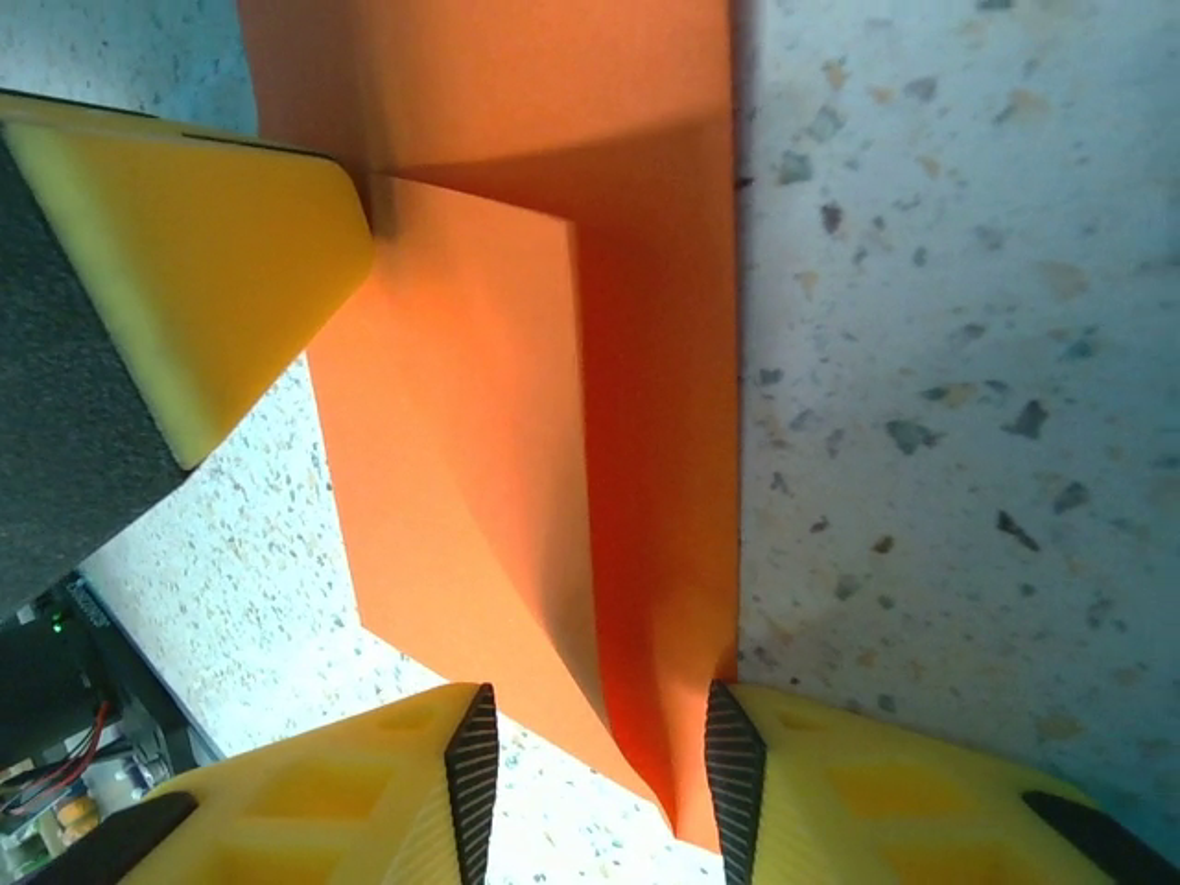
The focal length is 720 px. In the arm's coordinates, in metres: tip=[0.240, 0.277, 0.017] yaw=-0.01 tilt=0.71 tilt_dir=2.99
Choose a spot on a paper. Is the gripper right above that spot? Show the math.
Paper: pixel (537, 369)
Spot straight below the gripper: (646, 682)
Offset right in the image ~ -0.016 m
Offset up in the image ~ 0.042 m
Image right, in the arm's axes = (cos(yaw), sin(yaw)) = (cos(-0.01), sin(-0.01)) = (1.000, -0.010)
Image up, in the arm's axes = (-sin(yaw), cos(yaw)) = (0.010, 1.000)
Move = offset right * image right + offset up * image up = -0.016 * (1.000, -0.010) + 0.042 * (0.010, 1.000) = (-0.016, 0.042) m
Goal = tip + move = (0.240, 0.277) + (-0.016, 0.042) = (0.224, 0.319) m
Distance to move = sqrt((-0.016)**2 + 0.042**2) = 0.045 m
Lined up (within 0.02 m)? 0.045 >= 0.02, so no
